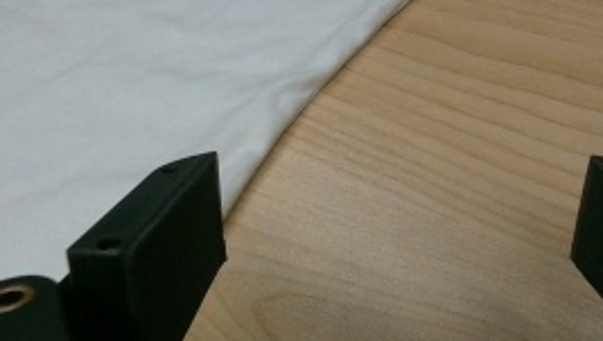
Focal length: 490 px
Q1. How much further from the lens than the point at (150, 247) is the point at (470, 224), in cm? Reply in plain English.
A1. The gap is 5.6 centimetres.

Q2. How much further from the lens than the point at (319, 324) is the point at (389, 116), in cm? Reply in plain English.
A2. The gap is 3.8 centimetres.

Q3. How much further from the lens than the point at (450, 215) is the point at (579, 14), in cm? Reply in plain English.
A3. The gap is 4.1 centimetres.

